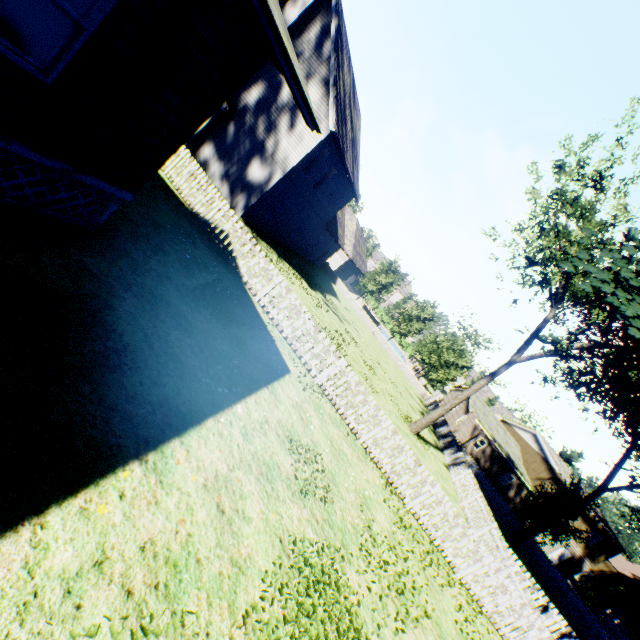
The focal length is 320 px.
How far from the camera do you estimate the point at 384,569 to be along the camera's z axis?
6812 mm

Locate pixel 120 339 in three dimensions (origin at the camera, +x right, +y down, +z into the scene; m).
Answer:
(-3.10, 0.30, 4.98)

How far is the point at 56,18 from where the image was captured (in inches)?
244

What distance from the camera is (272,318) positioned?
1161cm

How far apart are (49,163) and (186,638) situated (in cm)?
610

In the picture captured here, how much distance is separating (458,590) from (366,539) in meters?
5.09

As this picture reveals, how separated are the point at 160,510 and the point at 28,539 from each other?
1.28 m

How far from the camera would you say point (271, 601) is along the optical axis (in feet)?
13.7

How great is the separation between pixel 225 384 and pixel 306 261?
83.3ft

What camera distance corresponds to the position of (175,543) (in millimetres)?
3662

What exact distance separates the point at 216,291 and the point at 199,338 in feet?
8.41

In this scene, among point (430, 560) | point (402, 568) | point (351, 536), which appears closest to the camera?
point (351, 536)

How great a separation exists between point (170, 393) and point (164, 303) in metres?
2.27

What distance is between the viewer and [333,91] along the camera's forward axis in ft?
54.2

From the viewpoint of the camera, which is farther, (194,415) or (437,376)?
(437,376)

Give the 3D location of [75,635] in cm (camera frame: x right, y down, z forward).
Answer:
(-194, 250, 254)

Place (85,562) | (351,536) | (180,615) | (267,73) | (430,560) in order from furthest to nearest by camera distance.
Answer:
(267,73) > (430,560) > (351,536) > (180,615) > (85,562)

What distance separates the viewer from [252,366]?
796 cm

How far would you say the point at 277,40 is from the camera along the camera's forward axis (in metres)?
3.88

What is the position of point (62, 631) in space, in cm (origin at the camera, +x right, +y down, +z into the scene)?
(-202, 245, 252)

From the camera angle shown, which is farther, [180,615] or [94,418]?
[94,418]

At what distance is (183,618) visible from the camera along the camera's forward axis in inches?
126

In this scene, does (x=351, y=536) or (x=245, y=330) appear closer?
(x=351, y=536)
